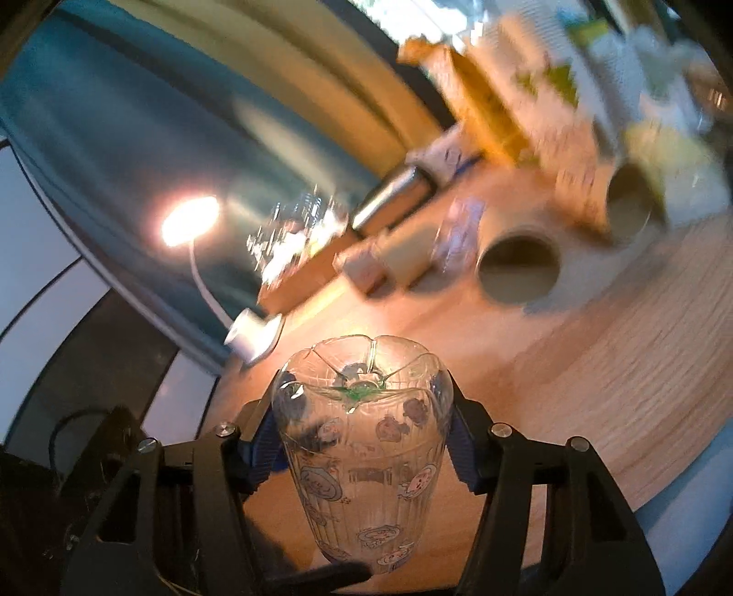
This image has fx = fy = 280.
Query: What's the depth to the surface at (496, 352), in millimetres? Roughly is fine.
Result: About 215mm
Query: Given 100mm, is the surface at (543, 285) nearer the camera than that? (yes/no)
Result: No
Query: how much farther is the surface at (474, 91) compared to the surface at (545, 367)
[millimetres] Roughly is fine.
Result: About 138mm
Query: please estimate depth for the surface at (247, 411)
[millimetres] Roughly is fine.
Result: About 92mm
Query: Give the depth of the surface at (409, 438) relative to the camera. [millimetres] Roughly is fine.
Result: About 77mm
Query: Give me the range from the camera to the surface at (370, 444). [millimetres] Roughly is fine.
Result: About 74mm
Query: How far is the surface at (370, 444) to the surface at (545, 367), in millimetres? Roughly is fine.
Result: About 163mm
